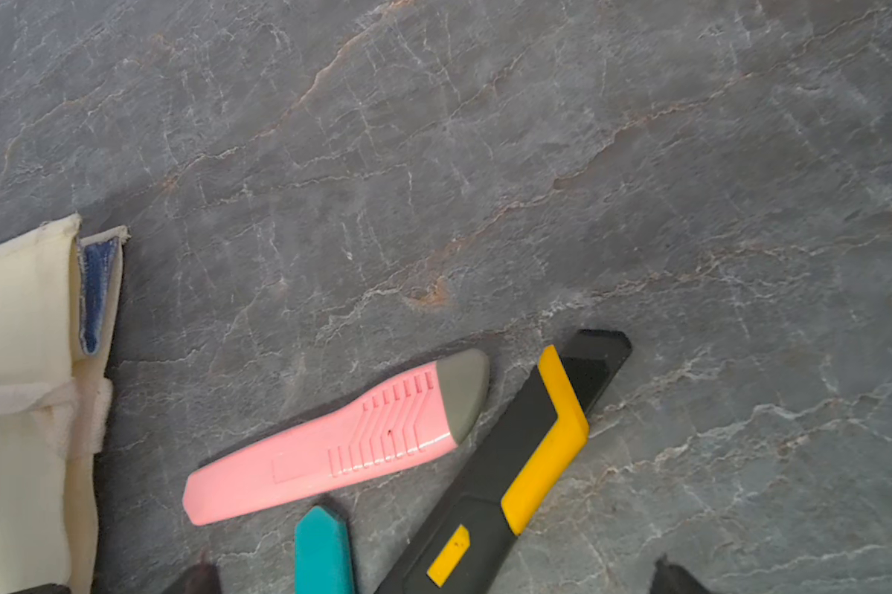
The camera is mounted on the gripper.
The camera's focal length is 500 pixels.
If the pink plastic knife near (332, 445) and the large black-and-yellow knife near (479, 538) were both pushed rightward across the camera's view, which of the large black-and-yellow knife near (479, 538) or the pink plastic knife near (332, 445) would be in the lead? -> the large black-and-yellow knife
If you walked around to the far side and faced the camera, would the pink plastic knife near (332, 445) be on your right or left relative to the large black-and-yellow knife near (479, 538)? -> right
